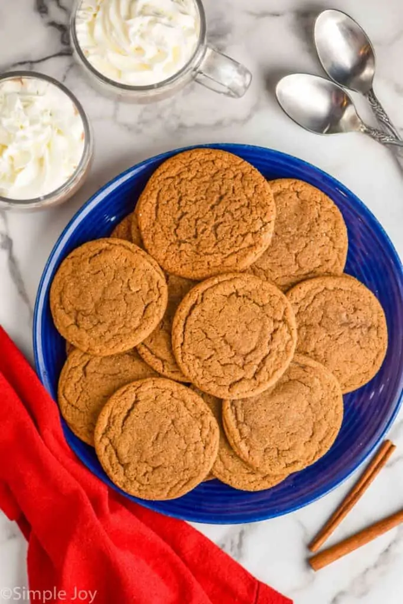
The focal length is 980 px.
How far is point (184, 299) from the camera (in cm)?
60.0
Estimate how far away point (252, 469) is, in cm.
60.9
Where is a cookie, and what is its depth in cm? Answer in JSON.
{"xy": [205, 214], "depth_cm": 60.3}
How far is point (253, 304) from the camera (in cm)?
60.0
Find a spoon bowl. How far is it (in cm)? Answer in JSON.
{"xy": [317, 104], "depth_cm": 62.9}
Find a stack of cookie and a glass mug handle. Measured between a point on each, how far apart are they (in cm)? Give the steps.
Stack of cookie: pixel (215, 330), depth ≈ 59.9 cm
Glass mug handle: pixel (223, 74), depth ≈ 60.0 cm
Difference in the image plane ≈ 15.6 cm
Depth difference = 60.0 − 59.9 = 0.1 cm
Total distance = √(difference in the image plane² + depth difference²) = √(15.6² + 0.1²) = 15.6 cm
